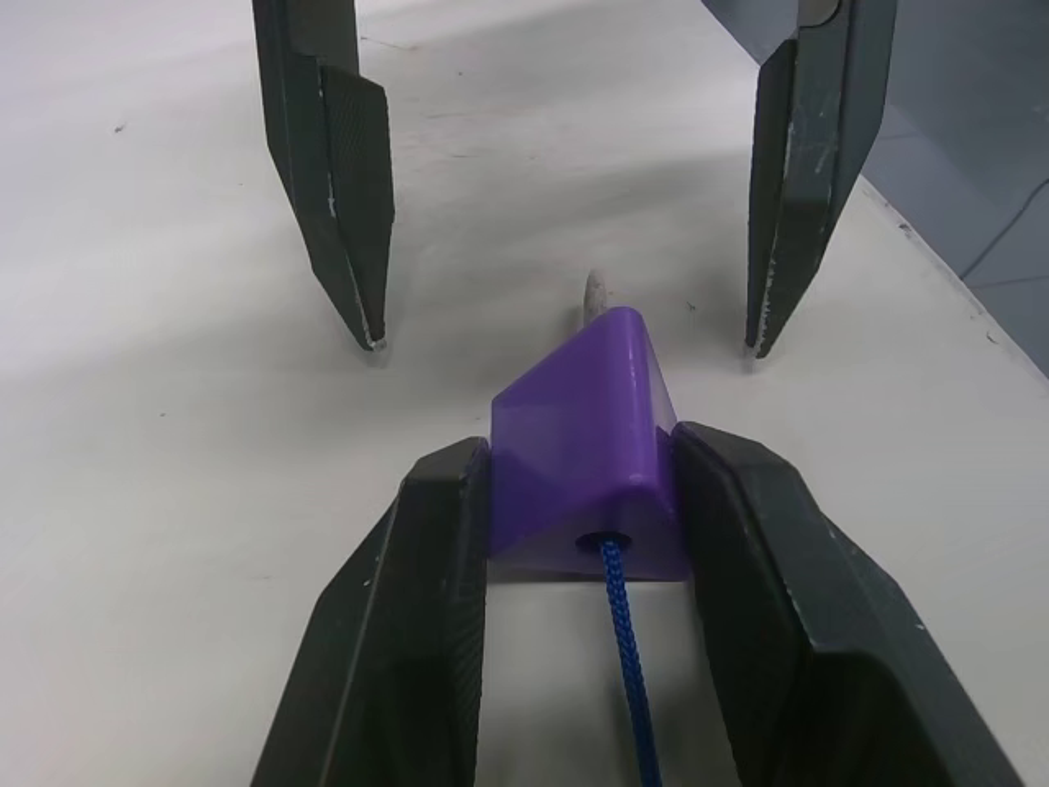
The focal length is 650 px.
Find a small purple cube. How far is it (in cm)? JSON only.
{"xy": [585, 445], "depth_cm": 8.3}
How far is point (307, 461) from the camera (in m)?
0.12
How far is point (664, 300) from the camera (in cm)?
12.9
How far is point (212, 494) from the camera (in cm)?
11.2
